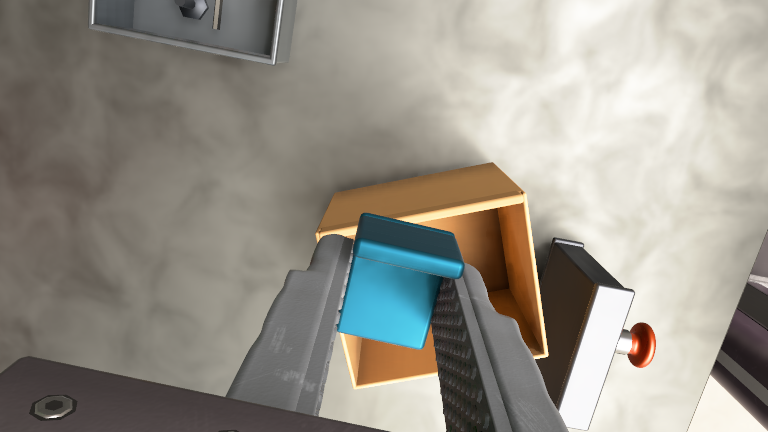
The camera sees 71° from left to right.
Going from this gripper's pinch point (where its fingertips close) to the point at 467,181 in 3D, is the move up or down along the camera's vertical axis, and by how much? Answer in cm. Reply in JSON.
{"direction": "up", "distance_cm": 4.8}

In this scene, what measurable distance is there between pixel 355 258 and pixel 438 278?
28 millimetres

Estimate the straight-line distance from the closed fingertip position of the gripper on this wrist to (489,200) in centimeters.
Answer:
17.1

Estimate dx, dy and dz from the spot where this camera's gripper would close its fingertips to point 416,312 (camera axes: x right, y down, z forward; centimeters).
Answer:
(0.8, 1.0, -0.1)

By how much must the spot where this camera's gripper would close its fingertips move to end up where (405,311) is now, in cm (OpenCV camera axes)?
(0.4, 1.0, -0.1)

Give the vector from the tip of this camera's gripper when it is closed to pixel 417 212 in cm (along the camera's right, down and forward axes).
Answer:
(1.8, -2.4, 16.1)

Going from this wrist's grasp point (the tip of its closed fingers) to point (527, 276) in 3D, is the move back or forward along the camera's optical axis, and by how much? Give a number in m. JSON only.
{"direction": "forward", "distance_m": 0.201}

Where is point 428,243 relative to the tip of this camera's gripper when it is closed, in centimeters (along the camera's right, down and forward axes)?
(1.0, -1.4, -2.5)

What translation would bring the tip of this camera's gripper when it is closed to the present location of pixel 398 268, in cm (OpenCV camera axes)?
(0.2, -0.5, -0.6)

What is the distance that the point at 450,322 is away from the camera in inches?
6.00

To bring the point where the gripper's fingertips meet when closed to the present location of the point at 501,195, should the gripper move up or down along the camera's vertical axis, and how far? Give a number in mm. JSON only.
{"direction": "up", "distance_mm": 35}

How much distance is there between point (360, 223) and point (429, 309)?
4.1 cm

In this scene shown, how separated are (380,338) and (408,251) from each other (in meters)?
0.049

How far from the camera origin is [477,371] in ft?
0.384

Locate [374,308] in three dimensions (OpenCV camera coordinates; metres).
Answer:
(-0.003, 0.031, 0.183)

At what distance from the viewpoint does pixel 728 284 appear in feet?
1.605

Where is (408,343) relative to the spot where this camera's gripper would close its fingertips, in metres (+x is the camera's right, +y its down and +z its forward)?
(0.005, 0.022, 0.002)

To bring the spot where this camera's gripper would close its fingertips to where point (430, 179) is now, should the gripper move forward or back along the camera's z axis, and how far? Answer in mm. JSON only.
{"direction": "forward", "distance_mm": 259}

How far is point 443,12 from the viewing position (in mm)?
431

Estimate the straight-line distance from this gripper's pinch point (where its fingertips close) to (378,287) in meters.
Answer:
0.006
